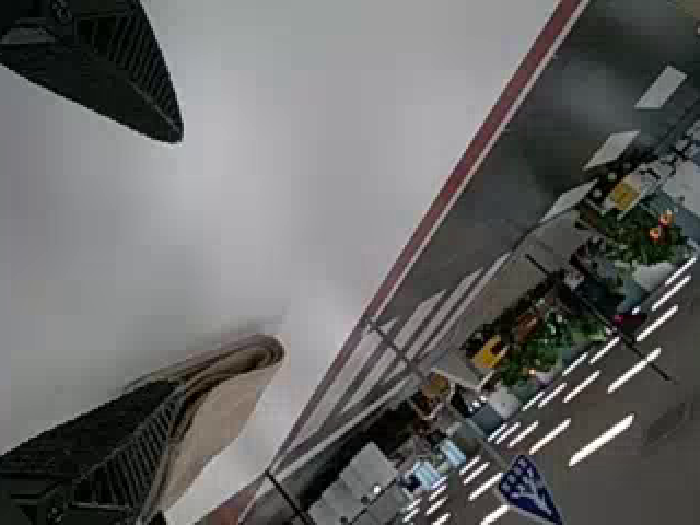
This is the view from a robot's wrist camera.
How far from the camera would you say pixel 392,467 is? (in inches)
329.2 inches
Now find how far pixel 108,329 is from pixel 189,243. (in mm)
89 millimeters
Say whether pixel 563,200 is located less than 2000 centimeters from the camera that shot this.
Yes
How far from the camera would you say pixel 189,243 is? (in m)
0.353 meters
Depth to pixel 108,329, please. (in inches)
14.1 inches
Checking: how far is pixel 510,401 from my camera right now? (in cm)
1032.7 centimeters
